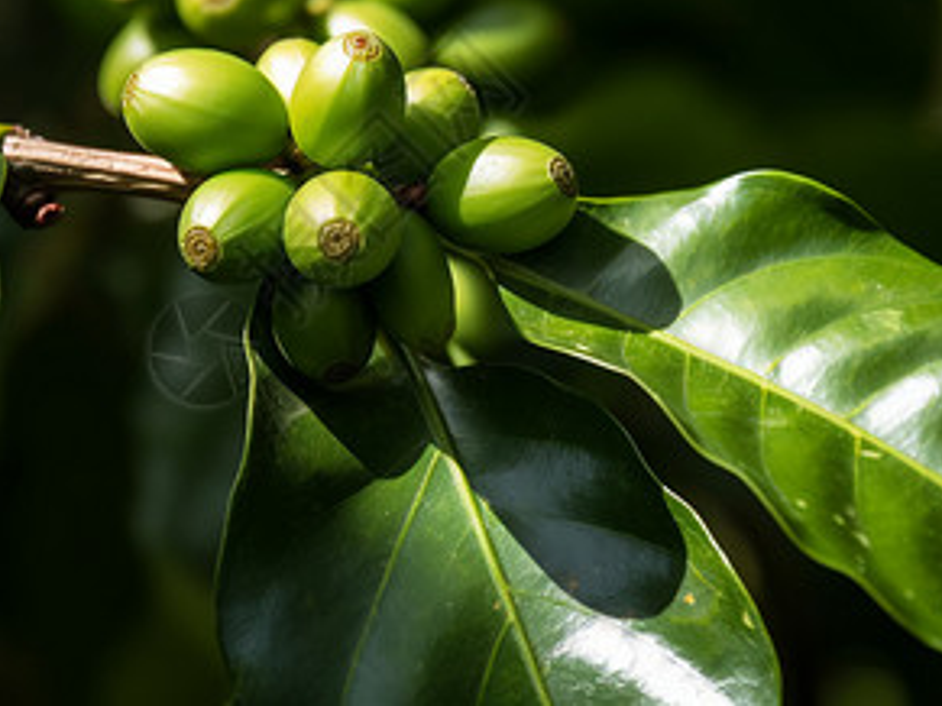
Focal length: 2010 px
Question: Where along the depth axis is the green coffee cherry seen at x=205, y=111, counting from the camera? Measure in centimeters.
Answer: Around 18.5cm.

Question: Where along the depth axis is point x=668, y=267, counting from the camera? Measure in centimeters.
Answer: Around 19.3cm.

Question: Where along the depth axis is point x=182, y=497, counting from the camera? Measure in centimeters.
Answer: Around 28.8cm.

